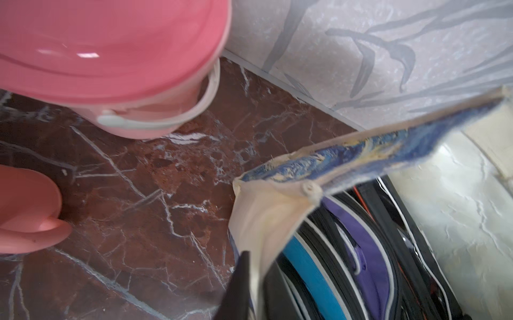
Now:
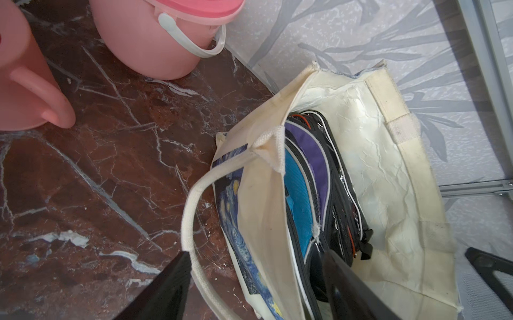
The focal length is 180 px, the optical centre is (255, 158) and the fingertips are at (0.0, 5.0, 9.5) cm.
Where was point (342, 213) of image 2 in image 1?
[416, 303]
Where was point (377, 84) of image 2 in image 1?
[484, 127]
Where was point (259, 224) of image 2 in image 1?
out of view
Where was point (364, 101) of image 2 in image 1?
[450, 145]
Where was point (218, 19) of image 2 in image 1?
[187, 81]
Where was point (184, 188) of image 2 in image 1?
[204, 257]
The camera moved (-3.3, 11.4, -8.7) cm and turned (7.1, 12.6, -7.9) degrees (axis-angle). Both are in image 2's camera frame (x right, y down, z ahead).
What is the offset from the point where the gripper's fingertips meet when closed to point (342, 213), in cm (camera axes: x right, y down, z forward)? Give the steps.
Same point in image 1: (416, 303)
Lens distortion: small
Corrected for the turn = (416, 303) rotated by (-7.1, -12.6, 7.9) degrees = (348, 336)
Parallax in y = 336 - 213 = 123 px
Pixels from centre = 336 - 158 = 178 px
Depth = (focal length × move down - pixels from centre × move ahead) / parallax = (180 × 11.4 - 178 × (-8.7)) / 123 = (2052 - (-1548.6)) / 123 = 3600.6 / 123 = 29.3 cm
Right of the camera ≈ 14.3 cm
Down from the camera ≈ 8.4 cm
From the fingertips = (right, down, depth) - fingertips = (14.3, 8.4, 29.3) - (0.0, 5.0, 9.5) = (14.3, 3.4, 19.8) cm
Between the fingers? no
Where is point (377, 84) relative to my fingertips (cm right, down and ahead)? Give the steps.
Same point in image 1: (484, 127)
Lens distortion: small
Corrected for the turn = (484, 127) rotated by (-7.1, -12.6, 7.9) degrees = (402, 176)
Parallax in y = 176 - 84 = 92 px
Pixels from centre = 176 - 158 = 18 px
Depth = (focal length × move down - pixels from centre × move ahead) / parallax = (180 × 11.4 - 18 × (-8.7)) / 92 = (2052 - (-156.6)) / 92 = 2208.6 / 92 = 24.0 cm
Right of the camera ≈ 16.4 cm
Down from the camera ≈ -9.3 cm
From the fingertips = (right, down, depth) - fingertips = (16.4, -9.3, 24.0) - (0.0, 5.0, 9.5) = (16.4, -14.3, 14.5) cm
Between the fingers? no
